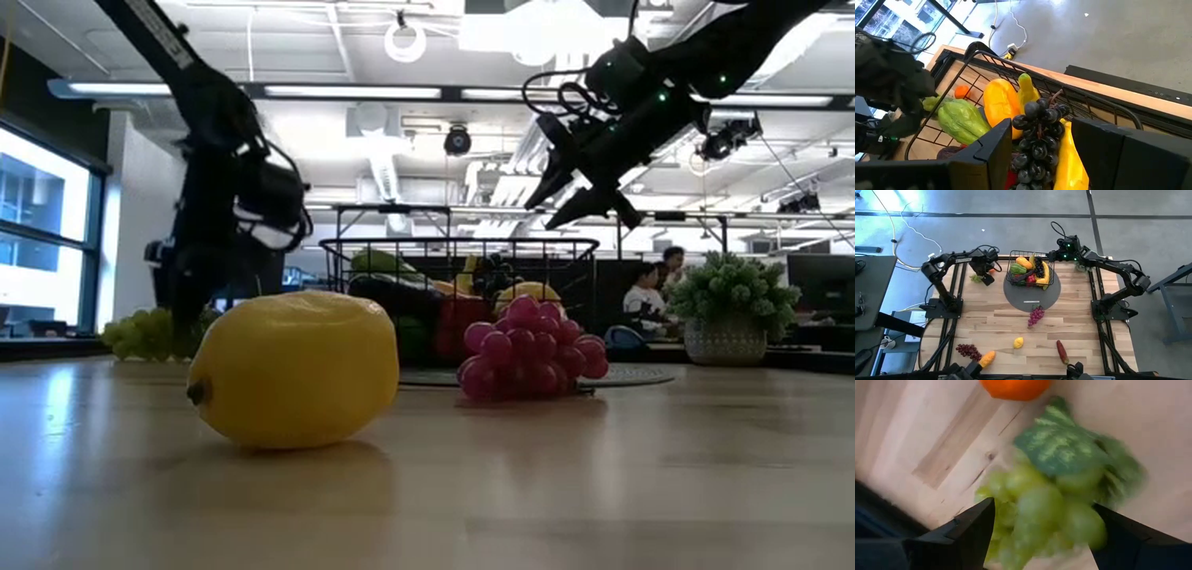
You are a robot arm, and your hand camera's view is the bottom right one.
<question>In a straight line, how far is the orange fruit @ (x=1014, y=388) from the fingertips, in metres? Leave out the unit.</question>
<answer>0.069</answer>
